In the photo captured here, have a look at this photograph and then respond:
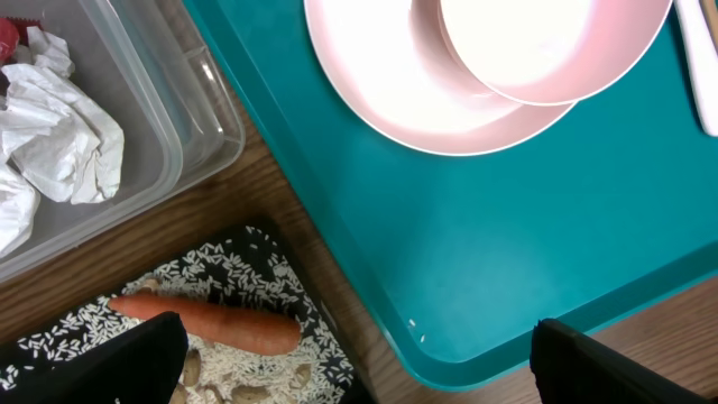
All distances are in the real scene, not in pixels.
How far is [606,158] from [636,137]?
0.024m

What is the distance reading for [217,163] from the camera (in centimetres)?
23.7

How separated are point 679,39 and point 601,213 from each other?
12.0 centimetres

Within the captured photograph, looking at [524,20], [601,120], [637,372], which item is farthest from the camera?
[601,120]

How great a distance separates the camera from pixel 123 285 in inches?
10.27

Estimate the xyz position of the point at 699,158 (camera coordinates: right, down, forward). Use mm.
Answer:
(237, -31, 252)

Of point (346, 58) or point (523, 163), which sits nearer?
point (346, 58)

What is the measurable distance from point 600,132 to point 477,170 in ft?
0.286

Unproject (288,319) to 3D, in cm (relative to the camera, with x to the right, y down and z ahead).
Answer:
(-5.1, 8.2, 25.7)

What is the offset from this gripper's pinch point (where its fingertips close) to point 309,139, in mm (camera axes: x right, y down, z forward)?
(-33, -75, 146)

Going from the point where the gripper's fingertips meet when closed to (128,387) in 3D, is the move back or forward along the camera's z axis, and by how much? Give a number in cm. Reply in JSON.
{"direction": "back", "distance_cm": 2.1}

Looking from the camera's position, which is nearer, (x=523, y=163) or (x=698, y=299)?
(x=523, y=163)

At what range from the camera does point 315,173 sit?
24.7 cm

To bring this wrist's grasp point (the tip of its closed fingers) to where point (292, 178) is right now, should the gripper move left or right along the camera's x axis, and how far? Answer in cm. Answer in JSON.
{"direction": "left", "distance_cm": 4.3}

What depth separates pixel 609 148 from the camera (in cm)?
24.9

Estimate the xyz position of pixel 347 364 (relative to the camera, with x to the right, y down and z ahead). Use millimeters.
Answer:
(-10, 126, 285)

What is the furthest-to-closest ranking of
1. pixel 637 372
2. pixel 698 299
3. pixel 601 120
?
pixel 698 299 → pixel 601 120 → pixel 637 372

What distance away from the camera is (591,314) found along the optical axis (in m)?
0.273

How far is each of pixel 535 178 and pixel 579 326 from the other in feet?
0.390

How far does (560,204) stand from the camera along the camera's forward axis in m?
0.258

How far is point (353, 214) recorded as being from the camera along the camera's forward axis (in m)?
0.256

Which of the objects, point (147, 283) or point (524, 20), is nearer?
point (524, 20)

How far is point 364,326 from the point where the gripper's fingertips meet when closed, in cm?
19.7

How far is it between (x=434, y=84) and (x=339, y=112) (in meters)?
0.063

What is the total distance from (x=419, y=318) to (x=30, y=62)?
11.28 inches

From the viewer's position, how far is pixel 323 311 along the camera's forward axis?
273mm

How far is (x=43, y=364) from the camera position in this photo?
0.903ft
